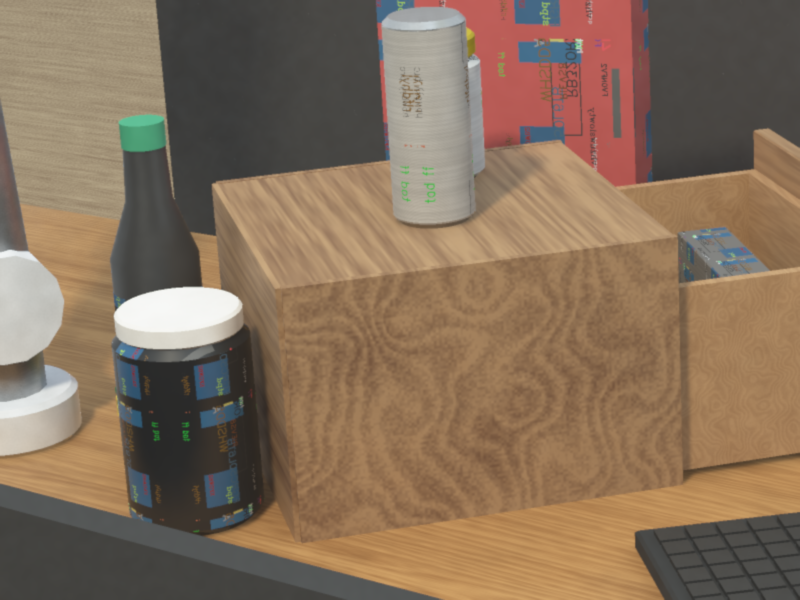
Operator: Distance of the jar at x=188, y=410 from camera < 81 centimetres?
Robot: No
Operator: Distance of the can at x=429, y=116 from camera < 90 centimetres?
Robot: No
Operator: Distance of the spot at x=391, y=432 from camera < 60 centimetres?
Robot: No
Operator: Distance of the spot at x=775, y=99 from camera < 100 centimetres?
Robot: No
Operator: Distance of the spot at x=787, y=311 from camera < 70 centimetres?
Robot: No
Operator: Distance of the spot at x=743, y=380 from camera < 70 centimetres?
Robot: No
